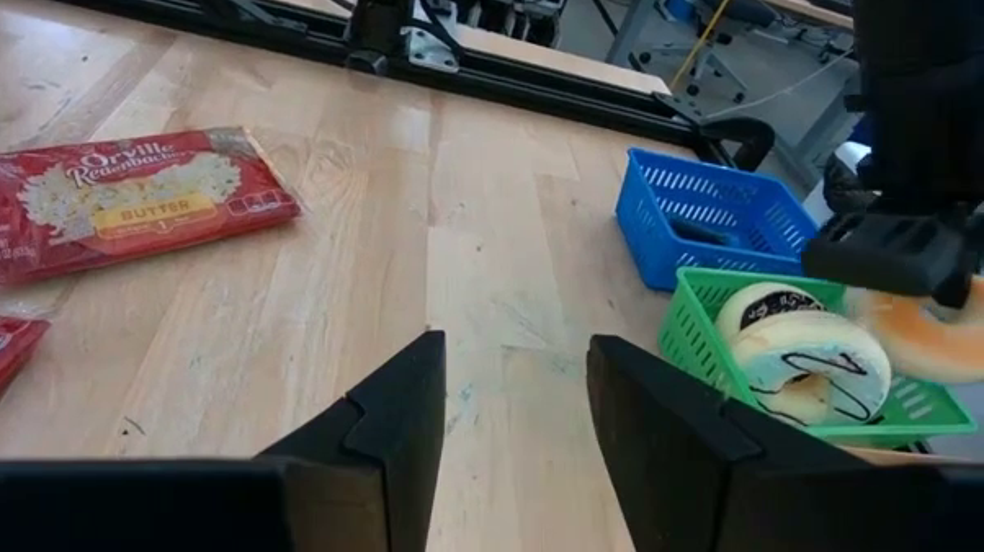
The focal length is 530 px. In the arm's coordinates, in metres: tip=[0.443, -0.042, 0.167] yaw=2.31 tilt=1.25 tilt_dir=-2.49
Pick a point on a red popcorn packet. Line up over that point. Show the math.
Red popcorn packet: at (89, 206)
Going straight down, the gripper lands: below the picture
Offset right in the picture ≈ -0.190 m
Offset up in the picture ≈ 0.170 m
Picture right, in the arm's axes = (cos(yaw), sin(yaw)) = (cos(2.31), sin(2.31)) = (-0.674, 0.739)
Picture up, in the arm's axes = (-sin(yaw), cos(yaw)) = (-0.739, -0.674)
Move = offset right × picture right + offset up × picture up = -0.190 × (-0.674, 0.739) + 0.170 × (-0.739, -0.674) = (0.002, -0.255) m
Goal = tip + move = (0.443, -0.042) + (0.002, -0.255) = (0.445, -0.297) m
Length of the move = √(0.002² + (-0.255)²) = 0.255 m
Lined up before moving (within 0.02 m)? 0.255 ≥ 0.02, so no
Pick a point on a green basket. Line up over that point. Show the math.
Green basket: at (924, 412)
Going straight down, the gripper lands: below the picture
Offset right in the picture ≈ 0.307 m
Offset up in the picture ≈ 0.114 m
Picture right, in the arm's axes = (cos(yaw), sin(yaw)) = (cos(2.31), sin(2.31)) = (-0.674, 0.739)
Picture up, in the arm's axes = (-sin(yaw), cos(yaw)) = (-0.739, -0.674)
Move = offset right × picture right + offset up × picture up = 0.307 × (-0.674, 0.739) + 0.114 × (-0.739, -0.674) = (-0.291, 0.150) m
Goal = tip + move = (0.443, -0.042) + (-0.291, 0.150) = (0.152, 0.108) m
Length of the move = √((-0.291)² + 0.150²) = 0.327 m
Lined up before moving (within 0.02 m)? 0.327 ≥ 0.02, so no
